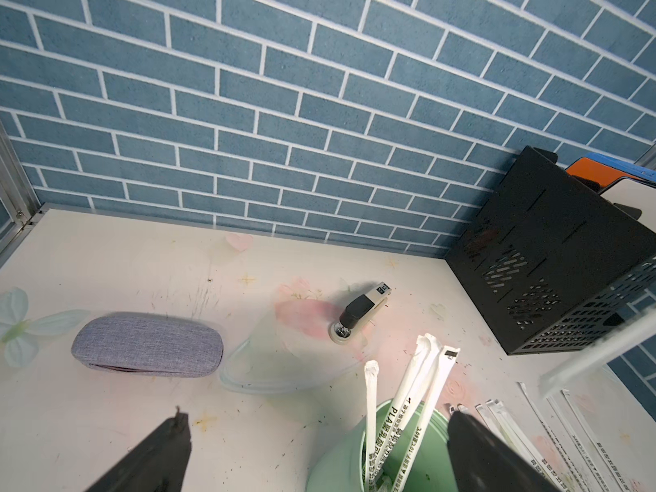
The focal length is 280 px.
### What's the z-distance of the spot at pixel (496, 139) from the camera (centimetres)?
55.7 cm

### So which is further, the spot at pixel (199, 200) or the spot at pixel (351, 34)?
the spot at pixel (199, 200)

### Quick check: how far is the spot at pixel (573, 24) from the spot at pixel (438, 235) (centimetres)?
39.1 cm

### depth of the spot at pixel (573, 24)
Measure in centimetres.
45.3 cm

### Work out how far the spot at pixel (438, 235) is from the camera's viewpoint. Measure in centimetres.
69.7 cm

### Distance, the spot at pixel (199, 200) to the spot at pixel (58, 449) (centimetres)?
38.3 cm

### I need the actual distance from the spot at pixel (125, 36) to the spot at pixel (496, 139), not the on-screen one. Measure in centimetres.
62.0 cm

### What's the distance from my viewpoint to the spot at pixel (58, 449) (centimetres)?
24.8 cm

